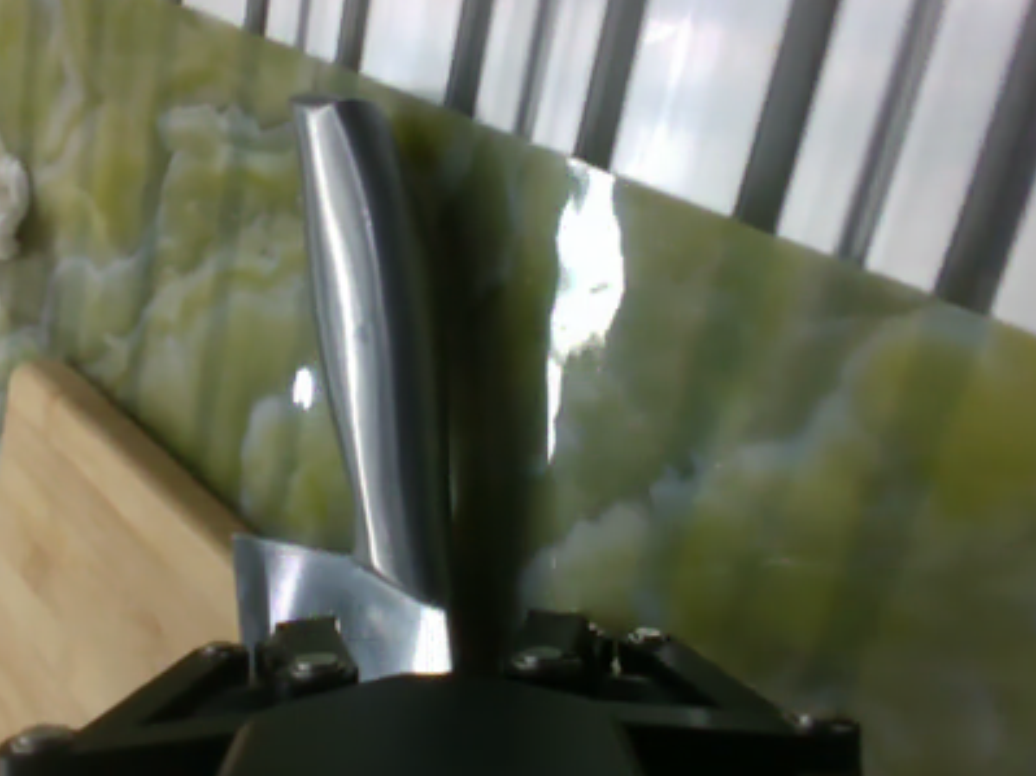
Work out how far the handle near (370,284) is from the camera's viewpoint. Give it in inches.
Around 10.2 in.
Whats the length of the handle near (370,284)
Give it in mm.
Around 111 mm.
